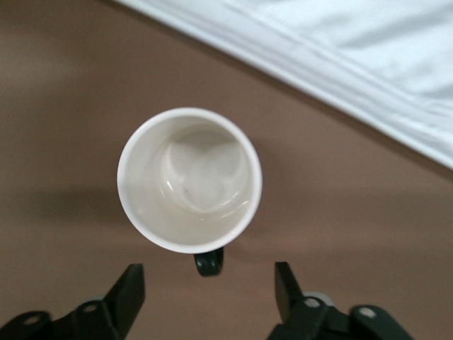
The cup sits 250 millimetres from the camera.
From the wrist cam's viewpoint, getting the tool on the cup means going up.
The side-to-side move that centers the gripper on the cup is 24 millimetres to the left.
